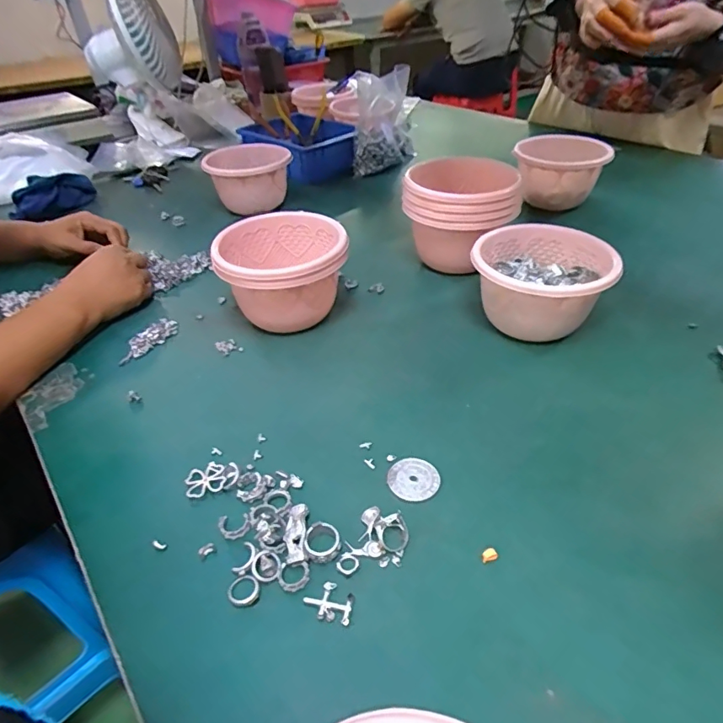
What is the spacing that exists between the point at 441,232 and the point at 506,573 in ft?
1.38

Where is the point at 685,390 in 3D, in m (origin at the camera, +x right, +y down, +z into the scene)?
(0.316, 0.028, 0.473)

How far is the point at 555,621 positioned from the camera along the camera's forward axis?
31.6 cm

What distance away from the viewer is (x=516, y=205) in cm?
60.9

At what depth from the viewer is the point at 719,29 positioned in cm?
78.5

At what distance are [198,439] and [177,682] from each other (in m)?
0.20

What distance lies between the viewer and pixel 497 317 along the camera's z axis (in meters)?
0.53

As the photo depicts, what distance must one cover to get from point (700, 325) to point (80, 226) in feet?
2.64

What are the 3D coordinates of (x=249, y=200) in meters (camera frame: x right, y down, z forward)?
(-0.189, -0.274, 0.823)

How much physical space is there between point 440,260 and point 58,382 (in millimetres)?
473

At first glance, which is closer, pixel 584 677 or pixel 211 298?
pixel 584 677

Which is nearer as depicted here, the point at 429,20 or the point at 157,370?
the point at 157,370

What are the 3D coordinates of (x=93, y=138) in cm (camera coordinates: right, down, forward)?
(-58.5, -48.6, 105.7)

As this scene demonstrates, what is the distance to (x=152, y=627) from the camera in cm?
32.2

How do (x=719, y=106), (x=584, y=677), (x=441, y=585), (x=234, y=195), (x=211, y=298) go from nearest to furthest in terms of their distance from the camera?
(x=584, y=677) < (x=441, y=585) < (x=211, y=298) < (x=234, y=195) < (x=719, y=106)

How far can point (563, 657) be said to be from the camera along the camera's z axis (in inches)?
11.81

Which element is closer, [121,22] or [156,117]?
[121,22]

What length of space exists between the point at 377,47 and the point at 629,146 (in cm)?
186.0

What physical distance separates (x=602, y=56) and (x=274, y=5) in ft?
2.79

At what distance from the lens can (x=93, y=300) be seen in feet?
1.88

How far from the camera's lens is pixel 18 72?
129.5 centimetres

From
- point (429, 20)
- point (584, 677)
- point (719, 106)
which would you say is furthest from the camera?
point (429, 20)

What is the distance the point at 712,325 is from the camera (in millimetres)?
548
